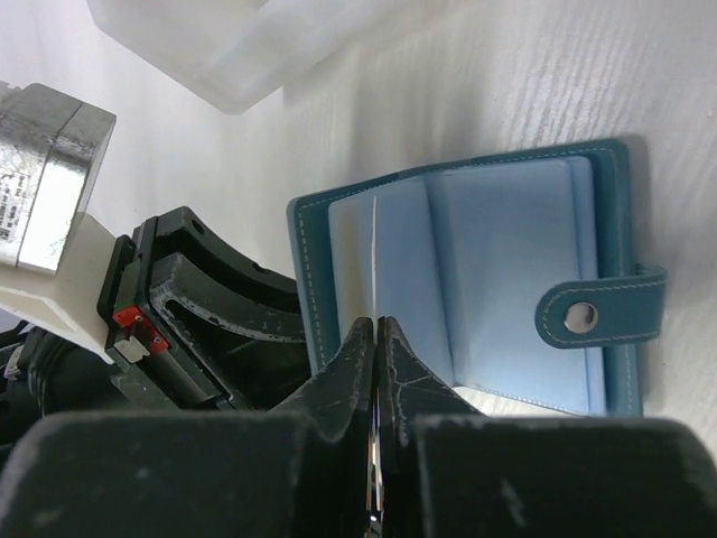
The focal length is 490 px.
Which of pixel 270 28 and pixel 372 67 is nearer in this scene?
pixel 270 28

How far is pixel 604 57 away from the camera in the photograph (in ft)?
0.493

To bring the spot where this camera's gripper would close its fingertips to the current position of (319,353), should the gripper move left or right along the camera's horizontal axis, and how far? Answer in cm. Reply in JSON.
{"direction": "left", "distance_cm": 1.9}

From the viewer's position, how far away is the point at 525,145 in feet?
0.577

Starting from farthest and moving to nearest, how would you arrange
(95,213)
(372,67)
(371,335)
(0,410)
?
(95,213) > (372,67) > (0,410) > (371,335)

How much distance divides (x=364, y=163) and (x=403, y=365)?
0.147 metres

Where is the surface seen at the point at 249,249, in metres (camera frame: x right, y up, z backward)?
(-0.070, 0.013, -0.316)

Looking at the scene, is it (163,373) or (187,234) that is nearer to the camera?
(163,373)

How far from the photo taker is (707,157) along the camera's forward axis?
0.457 ft

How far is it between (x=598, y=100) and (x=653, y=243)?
5.1 centimetres

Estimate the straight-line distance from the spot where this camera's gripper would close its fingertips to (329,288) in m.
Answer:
0.026

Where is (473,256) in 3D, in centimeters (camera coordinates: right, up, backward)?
(4.2, 0.5, -17.6)

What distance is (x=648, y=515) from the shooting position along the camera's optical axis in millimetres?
29

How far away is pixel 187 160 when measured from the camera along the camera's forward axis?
1.093 ft

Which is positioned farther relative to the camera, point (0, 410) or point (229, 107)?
point (229, 107)

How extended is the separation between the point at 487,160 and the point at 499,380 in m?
0.085

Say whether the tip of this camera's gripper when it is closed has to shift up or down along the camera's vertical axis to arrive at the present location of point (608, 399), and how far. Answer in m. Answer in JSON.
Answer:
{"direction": "down", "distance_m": 0.028}

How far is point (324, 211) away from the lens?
162 millimetres

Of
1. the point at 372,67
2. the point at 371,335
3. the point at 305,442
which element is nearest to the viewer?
the point at 305,442

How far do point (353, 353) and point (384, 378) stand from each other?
0.051 feet

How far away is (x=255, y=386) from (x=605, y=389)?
129 mm

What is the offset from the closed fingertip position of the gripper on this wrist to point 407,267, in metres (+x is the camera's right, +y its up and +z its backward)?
(0.012, 0.018, -0.023)

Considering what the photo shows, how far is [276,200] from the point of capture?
0.926 ft

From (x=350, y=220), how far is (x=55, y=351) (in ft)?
0.391

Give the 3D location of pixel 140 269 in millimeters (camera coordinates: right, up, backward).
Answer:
(-73, 0, -165)

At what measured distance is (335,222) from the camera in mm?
160

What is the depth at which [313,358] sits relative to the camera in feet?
0.577
